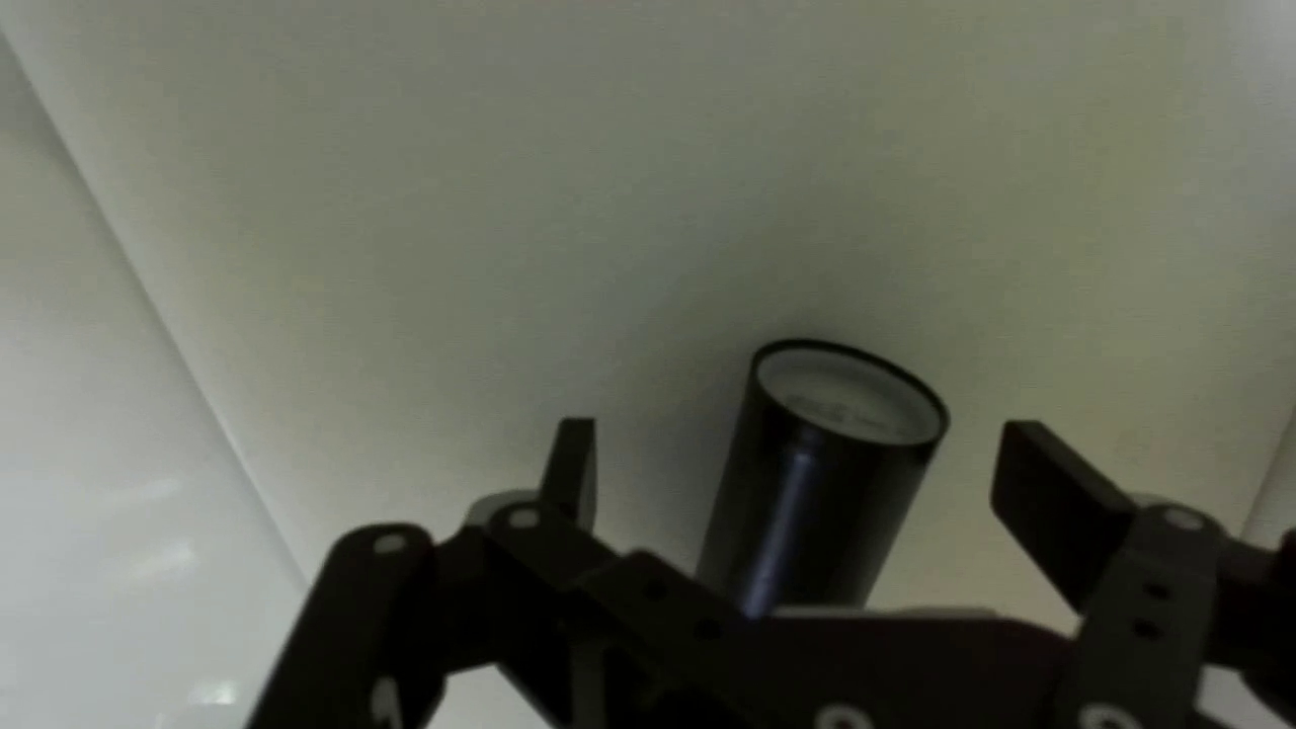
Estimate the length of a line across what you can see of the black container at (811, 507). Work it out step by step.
Real size ≈ 3.9 cm
Edges: (726, 461), (908, 510)
Size in pixels = √((908 - 726)² + (510 - 461)²) = 188 px
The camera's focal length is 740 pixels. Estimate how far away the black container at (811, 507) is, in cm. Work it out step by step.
Depth = focal length · real size / size in pixels = 740 · 3.9 / 188 = 15.4 cm
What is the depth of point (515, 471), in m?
0.166
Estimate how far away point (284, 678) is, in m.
0.083
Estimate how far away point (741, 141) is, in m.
0.142
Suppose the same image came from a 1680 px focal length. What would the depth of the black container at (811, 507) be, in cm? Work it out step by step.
Depth = focal length · real size / size in pixels = 1680 · 3.9 / 188 = 34.9 cm
